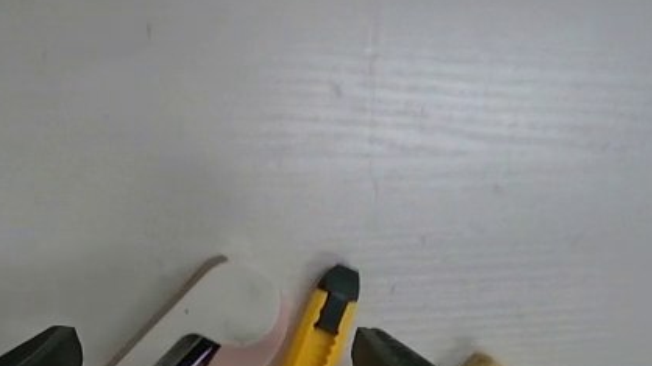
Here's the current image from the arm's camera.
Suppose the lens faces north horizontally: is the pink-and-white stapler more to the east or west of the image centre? west
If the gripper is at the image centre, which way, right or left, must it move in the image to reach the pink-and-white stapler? left
